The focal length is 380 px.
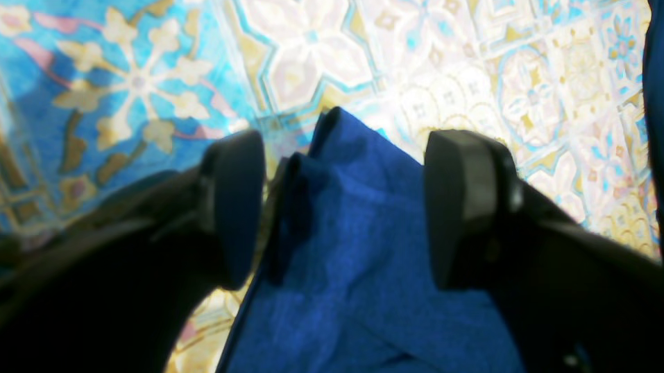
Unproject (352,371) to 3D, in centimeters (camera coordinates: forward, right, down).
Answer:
(19.4, 1.1, 9.5)

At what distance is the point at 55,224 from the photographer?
6.07 inches

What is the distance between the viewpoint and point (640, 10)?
391 mm

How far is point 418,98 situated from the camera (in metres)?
0.241

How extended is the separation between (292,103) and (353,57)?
0.164 feet

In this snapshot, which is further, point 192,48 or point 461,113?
point 461,113

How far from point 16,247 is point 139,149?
5.6cm

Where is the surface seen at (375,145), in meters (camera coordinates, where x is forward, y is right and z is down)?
(0.208, 0.024, -0.023)

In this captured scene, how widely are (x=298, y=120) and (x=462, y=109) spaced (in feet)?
0.412

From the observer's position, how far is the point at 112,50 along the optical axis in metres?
0.165

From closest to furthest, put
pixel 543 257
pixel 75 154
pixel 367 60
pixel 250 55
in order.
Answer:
pixel 543 257, pixel 75 154, pixel 250 55, pixel 367 60

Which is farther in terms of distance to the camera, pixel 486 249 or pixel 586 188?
pixel 586 188

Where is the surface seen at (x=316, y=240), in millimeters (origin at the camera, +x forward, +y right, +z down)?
(191, -7, 27)

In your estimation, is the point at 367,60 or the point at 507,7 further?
the point at 507,7

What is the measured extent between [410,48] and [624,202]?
0.288 metres

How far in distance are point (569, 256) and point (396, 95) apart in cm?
18.2

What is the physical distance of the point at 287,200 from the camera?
18.6 centimetres

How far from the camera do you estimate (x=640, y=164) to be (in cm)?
37.6

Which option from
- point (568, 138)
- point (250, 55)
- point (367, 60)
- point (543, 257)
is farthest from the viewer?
point (568, 138)

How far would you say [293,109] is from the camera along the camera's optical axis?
201 mm

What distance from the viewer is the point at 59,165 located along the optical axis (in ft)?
0.509

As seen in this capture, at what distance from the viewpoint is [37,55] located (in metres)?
0.154

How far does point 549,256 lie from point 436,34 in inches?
8.58
